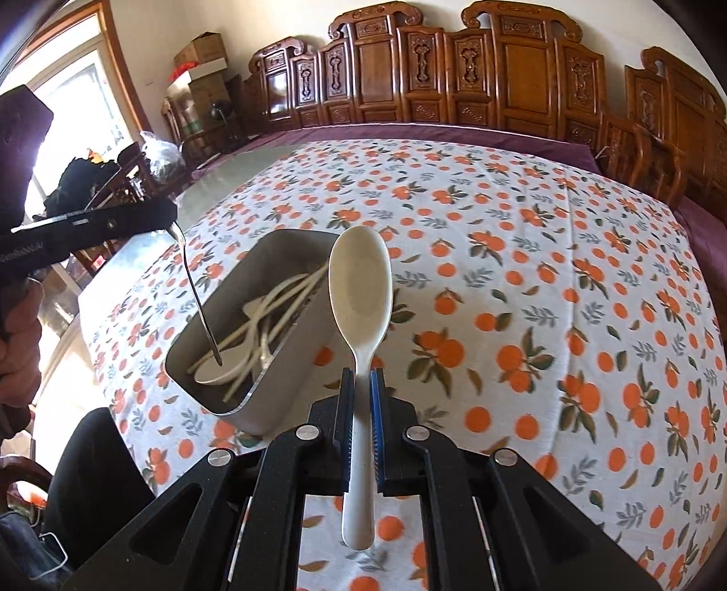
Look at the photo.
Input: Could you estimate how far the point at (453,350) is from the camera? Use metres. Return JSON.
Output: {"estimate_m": 0.235}
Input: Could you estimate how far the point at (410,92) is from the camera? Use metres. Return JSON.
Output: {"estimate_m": 1.056}
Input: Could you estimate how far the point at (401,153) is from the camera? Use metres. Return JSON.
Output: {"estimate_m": 0.560}
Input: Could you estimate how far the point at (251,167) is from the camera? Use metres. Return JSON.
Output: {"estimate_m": 0.734}
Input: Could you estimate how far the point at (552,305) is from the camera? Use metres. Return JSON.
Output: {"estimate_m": 0.242}
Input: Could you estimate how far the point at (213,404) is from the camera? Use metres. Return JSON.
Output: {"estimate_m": 0.230}
